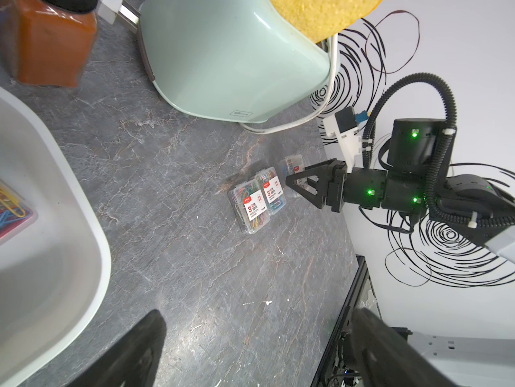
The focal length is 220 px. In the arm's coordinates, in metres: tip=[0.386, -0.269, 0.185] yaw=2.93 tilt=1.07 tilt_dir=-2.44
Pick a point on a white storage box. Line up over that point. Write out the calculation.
White storage box: at (84, 207)
Spot straight below the gripper: (122, 291)
Error right in the picture ≈ -0.053 m
Error up in the picture ≈ 0.055 m
Picture right, in the arm's axes = (cos(yaw), sin(yaw)) = (cos(2.93), sin(2.93)) = (-0.978, 0.210)
Picture up, in the arm's axes = (-sin(yaw), cos(yaw)) = (-0.210, -0.978)
Move = error right · picture right + error up · picture up = -0.053 · (-0.978, 0.210) + 0.055 · (-0.210, -0.978) = (0.040, -0.065) m
Target = tip + move = (0.386, -0.269) + (0.040, -0.065) = (0.426, -0.334) m
Length of the move = √(0.040² + (-0.065)²) = 0.076 m
Lined up before moving (within 0.02 m)? 0.076 ≥ 0.02, so no
